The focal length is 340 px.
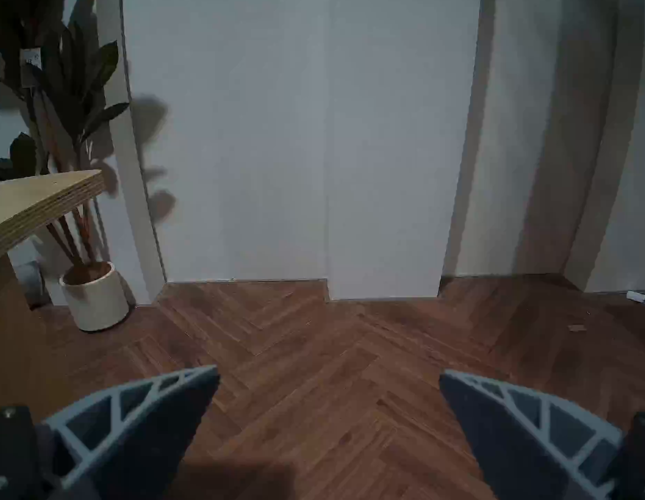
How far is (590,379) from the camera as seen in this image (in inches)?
39.28

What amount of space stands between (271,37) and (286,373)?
121.2cm

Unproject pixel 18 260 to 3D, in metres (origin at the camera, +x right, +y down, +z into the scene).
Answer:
(-1.365, 0.026, 1.338)

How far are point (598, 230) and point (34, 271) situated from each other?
2.58 metres

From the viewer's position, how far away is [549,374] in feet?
3.40

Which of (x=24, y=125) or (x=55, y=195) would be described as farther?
(x=24, y=125)

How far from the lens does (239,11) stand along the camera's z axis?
1.20 metres

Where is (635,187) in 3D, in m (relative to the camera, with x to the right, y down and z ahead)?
(1.422, -0.308, 1.320)

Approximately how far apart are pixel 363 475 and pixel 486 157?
53.00 inches

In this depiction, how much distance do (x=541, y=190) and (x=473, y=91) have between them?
0.58m

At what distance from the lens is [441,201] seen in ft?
4.32

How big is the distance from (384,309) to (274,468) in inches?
31.39

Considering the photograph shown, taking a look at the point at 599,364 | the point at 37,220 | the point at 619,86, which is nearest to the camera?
the point at 37,220

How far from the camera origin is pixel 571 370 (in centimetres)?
104.2

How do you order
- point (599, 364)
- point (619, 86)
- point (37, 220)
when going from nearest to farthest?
1. point (37, 220)
2. point (599, 364)
3. point (619, 86)

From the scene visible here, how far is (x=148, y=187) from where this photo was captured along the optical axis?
144.9 centimetres

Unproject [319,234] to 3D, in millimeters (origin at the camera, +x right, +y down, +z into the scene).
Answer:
(-13, -74, 1565)

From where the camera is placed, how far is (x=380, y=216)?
133.6 centimetres

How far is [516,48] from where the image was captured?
127.5 centimetres

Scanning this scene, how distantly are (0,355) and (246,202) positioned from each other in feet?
4.24

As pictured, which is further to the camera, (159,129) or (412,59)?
(159,129)

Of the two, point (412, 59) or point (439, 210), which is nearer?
point (412, 59)

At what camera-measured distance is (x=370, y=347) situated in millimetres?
1185
